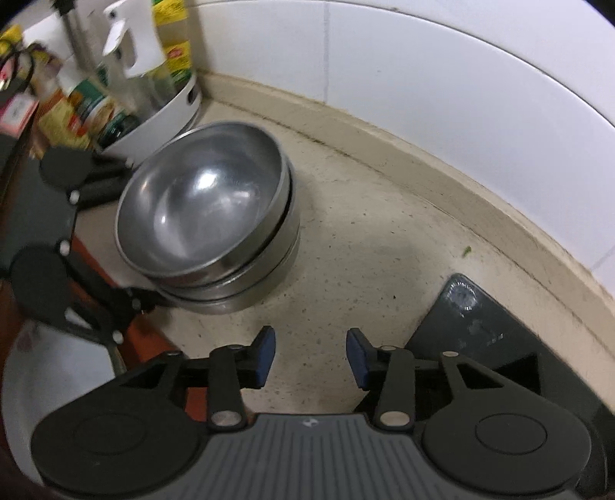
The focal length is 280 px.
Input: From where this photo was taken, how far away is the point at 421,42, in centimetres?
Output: 16.3 cm
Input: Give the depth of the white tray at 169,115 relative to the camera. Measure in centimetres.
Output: 28.2 cm
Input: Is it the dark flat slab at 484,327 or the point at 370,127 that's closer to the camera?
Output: the dark flat slab at 484,327
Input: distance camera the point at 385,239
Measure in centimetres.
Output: 24.3 cm
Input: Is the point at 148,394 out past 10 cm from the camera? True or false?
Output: false
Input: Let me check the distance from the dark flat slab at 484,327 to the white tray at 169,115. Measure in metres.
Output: 0.397 m
